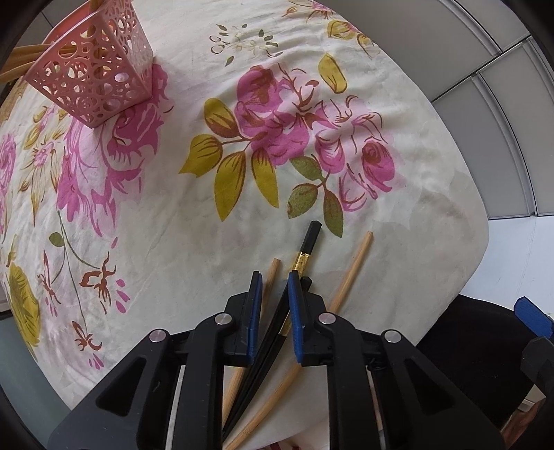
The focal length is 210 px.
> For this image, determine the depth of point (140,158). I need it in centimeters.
12.6 cm
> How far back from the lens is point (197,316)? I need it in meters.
0.126 m
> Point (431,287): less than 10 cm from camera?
no
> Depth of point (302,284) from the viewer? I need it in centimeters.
13.0 cm
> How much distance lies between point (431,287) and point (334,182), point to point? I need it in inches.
5.0 in
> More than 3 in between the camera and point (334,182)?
yes
